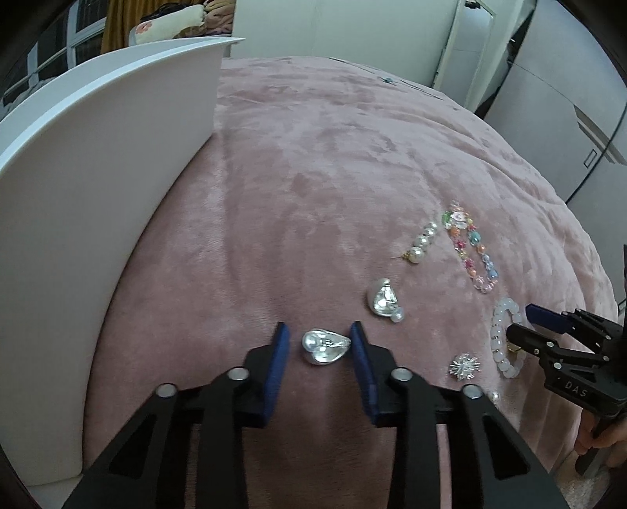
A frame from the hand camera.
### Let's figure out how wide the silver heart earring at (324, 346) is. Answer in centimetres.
2.2 centimetres

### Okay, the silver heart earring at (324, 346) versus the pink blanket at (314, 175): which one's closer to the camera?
the silver heart earring

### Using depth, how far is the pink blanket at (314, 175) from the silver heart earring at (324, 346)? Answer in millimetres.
130 millimetres

